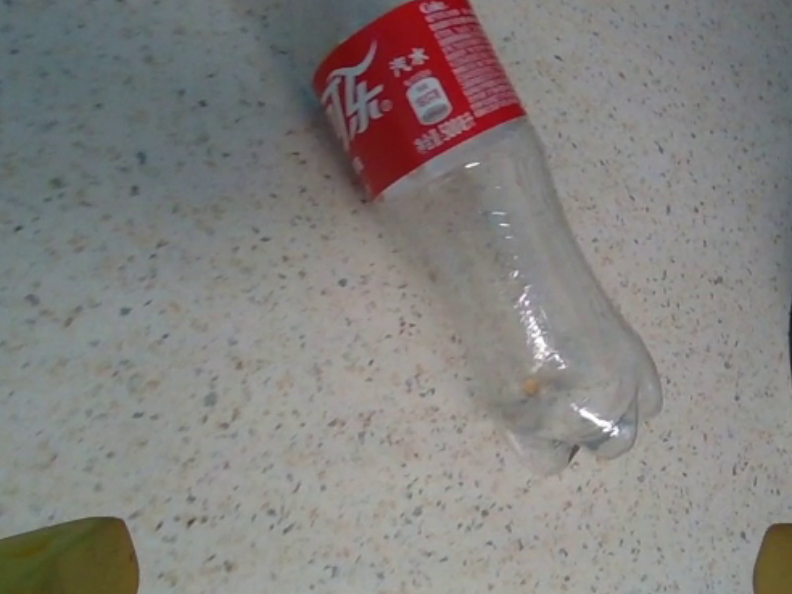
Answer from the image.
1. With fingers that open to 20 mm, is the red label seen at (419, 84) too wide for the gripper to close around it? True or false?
true
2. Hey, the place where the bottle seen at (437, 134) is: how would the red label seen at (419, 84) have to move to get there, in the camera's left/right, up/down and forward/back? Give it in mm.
5 mm to the right, 15 mm down, 2 mm forward
